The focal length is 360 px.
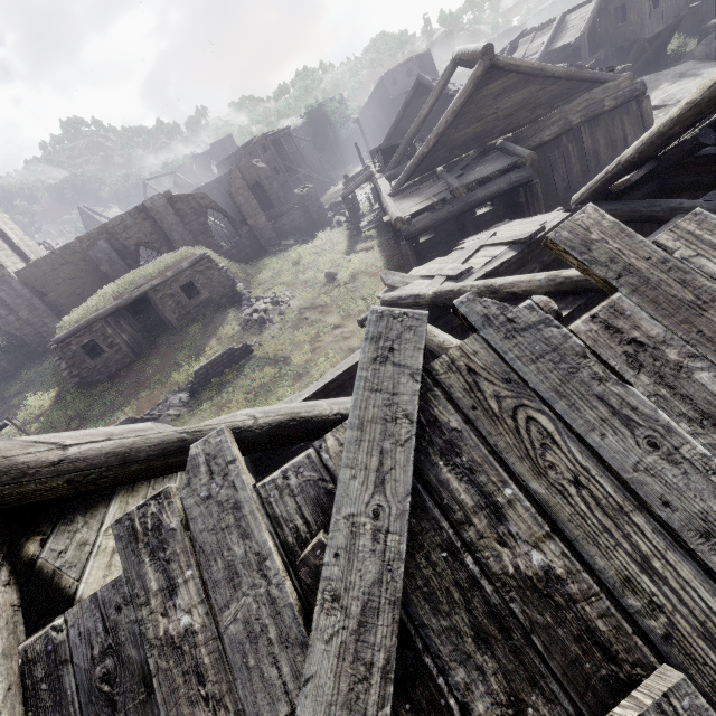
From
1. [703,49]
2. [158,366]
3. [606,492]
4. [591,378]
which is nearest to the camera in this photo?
[606,492]

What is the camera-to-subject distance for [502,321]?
84.0 inches

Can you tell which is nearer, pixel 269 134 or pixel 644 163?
pixel 644 163

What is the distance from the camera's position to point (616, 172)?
6801mm

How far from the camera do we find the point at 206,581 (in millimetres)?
1818

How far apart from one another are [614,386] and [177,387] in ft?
54.9

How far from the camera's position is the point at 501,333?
210cm

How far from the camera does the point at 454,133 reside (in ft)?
42.3

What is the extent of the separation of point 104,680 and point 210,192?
48.1 m

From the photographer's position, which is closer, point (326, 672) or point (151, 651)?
point (326, 672)

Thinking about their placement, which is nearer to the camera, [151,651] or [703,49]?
[151,651]

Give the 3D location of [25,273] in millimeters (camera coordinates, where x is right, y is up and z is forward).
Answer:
(-20395, 5176, 21938)

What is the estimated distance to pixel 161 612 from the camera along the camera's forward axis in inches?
71.9

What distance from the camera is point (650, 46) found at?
24.4 meters

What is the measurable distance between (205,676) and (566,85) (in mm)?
16997

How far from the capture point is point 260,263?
24.9 metres

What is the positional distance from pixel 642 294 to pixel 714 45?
30913mm

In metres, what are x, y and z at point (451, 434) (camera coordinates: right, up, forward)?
(0.50, -0.41, 1.93)

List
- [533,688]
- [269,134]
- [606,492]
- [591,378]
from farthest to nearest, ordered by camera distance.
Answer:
[269,134] → [591,378] → [606,492] → [533,688]

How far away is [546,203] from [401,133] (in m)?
14.9

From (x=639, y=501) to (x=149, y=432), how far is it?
125 inches

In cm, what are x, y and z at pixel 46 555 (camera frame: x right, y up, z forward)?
(-222, -141, 255)

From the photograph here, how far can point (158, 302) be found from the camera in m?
18.4
